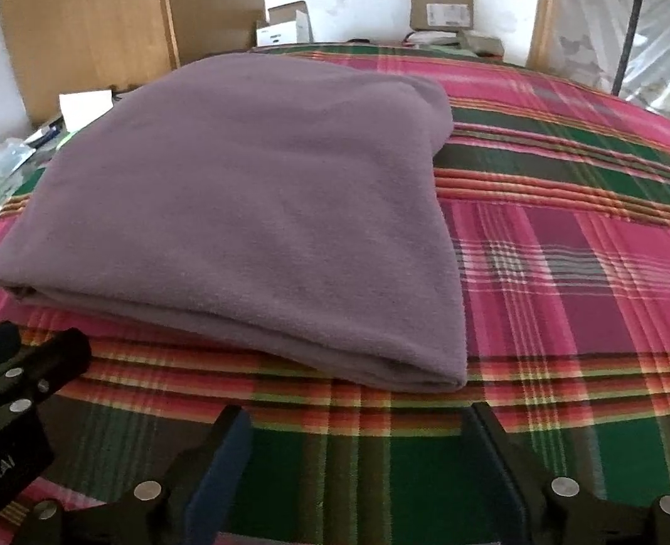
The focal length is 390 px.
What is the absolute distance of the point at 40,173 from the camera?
263mm

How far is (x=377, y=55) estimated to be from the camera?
413 millimetres

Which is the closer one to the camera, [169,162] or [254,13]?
[169,162]

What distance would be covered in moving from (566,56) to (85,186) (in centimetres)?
172.1

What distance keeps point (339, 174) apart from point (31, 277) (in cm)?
14.7

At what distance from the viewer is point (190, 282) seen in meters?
0.13

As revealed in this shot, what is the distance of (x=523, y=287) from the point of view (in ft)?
0.51

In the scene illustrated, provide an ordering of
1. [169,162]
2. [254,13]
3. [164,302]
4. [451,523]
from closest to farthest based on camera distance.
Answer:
[451,523] → [164,302] → [169,162] → [254,13]

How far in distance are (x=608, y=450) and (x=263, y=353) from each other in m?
0.13

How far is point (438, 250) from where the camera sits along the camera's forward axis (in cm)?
14.1

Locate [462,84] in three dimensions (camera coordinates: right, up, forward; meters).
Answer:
(0.123, 0.192, 0.341)

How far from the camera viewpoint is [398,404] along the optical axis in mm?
123

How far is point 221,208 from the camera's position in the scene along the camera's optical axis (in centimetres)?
14.8

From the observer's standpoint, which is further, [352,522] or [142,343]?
[142,343]

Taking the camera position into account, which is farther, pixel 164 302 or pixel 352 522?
pixel 164 302

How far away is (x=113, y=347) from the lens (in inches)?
5.67

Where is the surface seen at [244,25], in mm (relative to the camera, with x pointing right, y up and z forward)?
(-317, 850, 1106)

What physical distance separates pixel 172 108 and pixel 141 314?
0.13 m

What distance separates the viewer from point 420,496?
0.10m

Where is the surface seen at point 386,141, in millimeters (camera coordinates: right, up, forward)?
(23, 61, 170)

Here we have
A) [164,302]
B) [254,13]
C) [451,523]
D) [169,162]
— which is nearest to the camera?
[451,523]

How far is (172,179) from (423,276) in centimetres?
11.5

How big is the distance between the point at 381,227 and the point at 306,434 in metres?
0.08
